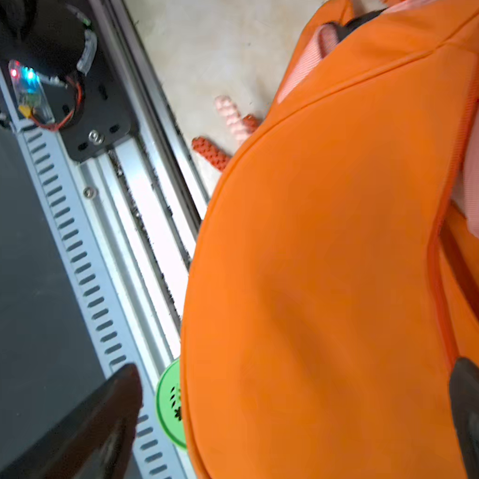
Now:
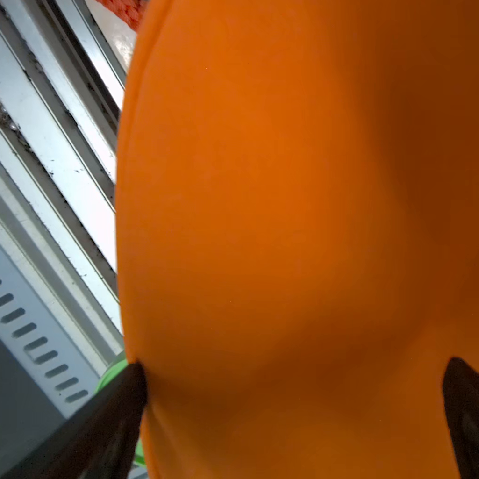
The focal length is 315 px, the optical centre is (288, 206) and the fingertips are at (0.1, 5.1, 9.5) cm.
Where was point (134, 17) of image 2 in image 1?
[214, 160]
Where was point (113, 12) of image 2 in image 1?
[203, 157]
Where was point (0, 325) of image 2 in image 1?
[99, 343]
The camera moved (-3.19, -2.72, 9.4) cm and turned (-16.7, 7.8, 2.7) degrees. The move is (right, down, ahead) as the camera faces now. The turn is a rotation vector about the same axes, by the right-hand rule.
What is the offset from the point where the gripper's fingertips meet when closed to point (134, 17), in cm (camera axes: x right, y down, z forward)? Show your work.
In image 1: (214, 160)
Lens distortion: small, but non-square pixels can throw off triangulation
Estimated depth ≈ 15.3 cm
Right of the camera ≈ -7.5 cm
Down from the camera ≈ -8.6 cm
From the fingertips = (right, down, depth) − fingertips = (-7.5, -8.6, 15.3) − (0.1, 5.1, 9.5) = (-7.6, -13.7, 5.8) cm
Would closing now pinch that exact spot? no
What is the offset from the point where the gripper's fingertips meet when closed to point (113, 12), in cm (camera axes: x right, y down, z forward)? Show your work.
In image 1: (203, 157)
Lens distortion: small, but non-square pixels can throw off triangulation
Estimated depth ≈ 15.4 cm
Right of the camera ≈ -8.6 cm
Down from the camera ≈ -8.9 cm
From the fingertips = (right, down, depth) − fingertips = (-8.6, -8.9, 15.4) − (0.1, 5.1, 9.5) = (-8.7, -14.0, 5.9) cm
Would closing now pinch that exact spot? no
